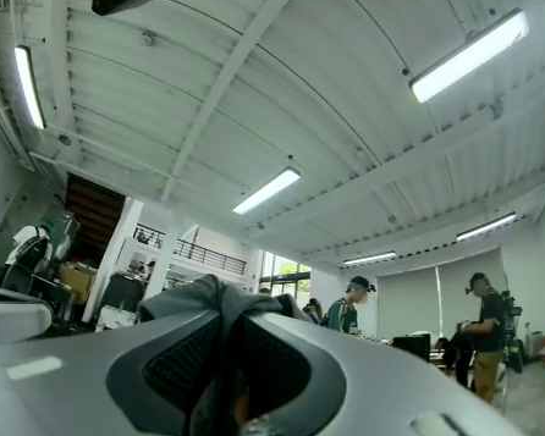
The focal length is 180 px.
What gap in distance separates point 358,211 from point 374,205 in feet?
0.91

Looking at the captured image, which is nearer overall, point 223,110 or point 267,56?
point 267,56

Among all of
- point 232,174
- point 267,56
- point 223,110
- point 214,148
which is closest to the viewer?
point 267,56

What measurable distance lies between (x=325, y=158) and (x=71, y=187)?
4.33 m

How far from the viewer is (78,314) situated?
5.270 ft

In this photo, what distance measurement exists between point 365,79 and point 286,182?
121.5cm

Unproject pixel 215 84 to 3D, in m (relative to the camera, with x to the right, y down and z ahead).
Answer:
(-0.409, -1.074, 1.231)

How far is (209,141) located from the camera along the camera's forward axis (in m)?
1.89

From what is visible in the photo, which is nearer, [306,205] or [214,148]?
[214,148]

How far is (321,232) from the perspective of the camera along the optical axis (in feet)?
12.28

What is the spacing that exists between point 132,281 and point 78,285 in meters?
0.86

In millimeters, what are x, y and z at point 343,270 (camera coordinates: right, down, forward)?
(2036, 1455, 5090)

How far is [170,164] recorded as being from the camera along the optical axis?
2.22m

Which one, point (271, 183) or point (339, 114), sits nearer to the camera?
point (339, 114)

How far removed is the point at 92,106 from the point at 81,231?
106.56 inches

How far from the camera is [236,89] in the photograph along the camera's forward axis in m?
1.38

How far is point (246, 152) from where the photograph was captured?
6.656 ft

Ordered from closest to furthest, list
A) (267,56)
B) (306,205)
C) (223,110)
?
(267,56)
(223,110)
(306,205)

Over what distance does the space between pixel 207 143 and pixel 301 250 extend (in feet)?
11.93

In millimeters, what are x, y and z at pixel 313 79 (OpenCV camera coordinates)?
(373, -1099, 1301)

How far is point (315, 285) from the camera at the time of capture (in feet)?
17.33

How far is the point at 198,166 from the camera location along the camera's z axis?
89.19 inches

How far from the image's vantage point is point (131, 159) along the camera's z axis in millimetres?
1813
